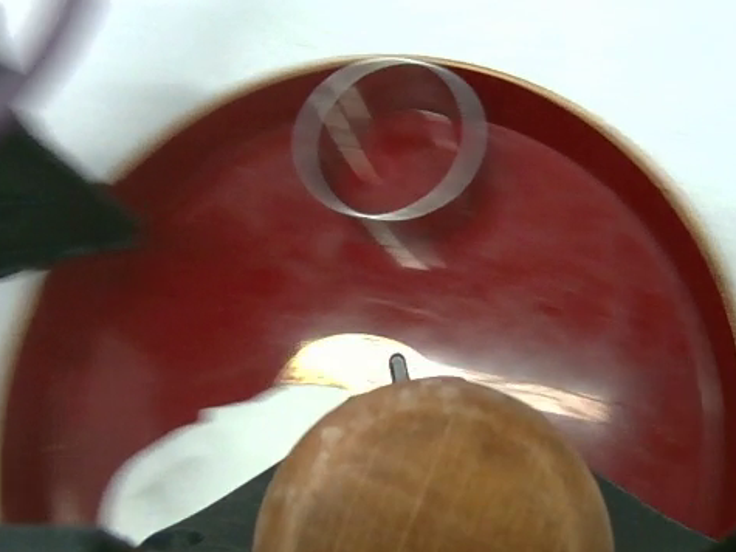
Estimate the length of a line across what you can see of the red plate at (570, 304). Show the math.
Actual size ≈ 28.2 cm
Opposite edges: (42, 289), (727, 302)
Size in pixels = √((727 - 42)² + (302 - 289)²) = 685 px
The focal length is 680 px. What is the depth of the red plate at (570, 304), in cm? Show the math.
Distance from the camera = focal length · actual size / size in pixels = 680 · 28.2 / 685 = 28.0 cm
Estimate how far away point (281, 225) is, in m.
0.304
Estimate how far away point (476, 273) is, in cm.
28.2
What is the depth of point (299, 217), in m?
0.303
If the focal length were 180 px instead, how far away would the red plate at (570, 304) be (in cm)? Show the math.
Distance from the camera = focal length · actual size / size in pixels = 180 · 28.2 / 685 = 7.4 cm
